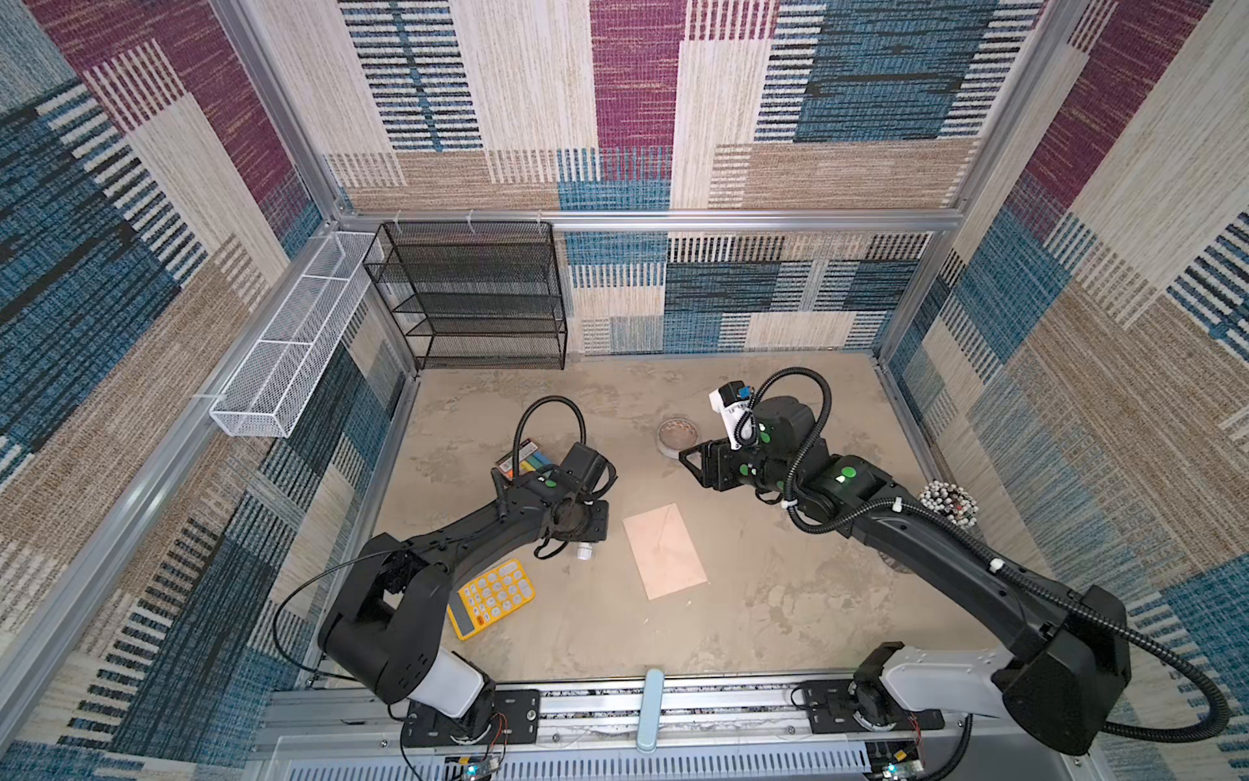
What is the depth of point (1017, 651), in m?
0.44
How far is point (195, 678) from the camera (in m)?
0.65
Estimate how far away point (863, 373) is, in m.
1.20
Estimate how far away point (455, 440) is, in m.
1.08
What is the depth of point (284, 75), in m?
0.77
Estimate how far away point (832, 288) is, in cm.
112.2
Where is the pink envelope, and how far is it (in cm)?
(666, 556), 90.1 cm
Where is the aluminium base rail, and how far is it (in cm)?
(713, 729), 74.1 cm
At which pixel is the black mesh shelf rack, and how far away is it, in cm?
(471, 294), 111.3 cm
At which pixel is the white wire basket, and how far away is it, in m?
(263, 397), 0.711 m
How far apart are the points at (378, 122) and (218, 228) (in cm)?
30.4
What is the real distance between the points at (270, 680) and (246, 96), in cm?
89.7
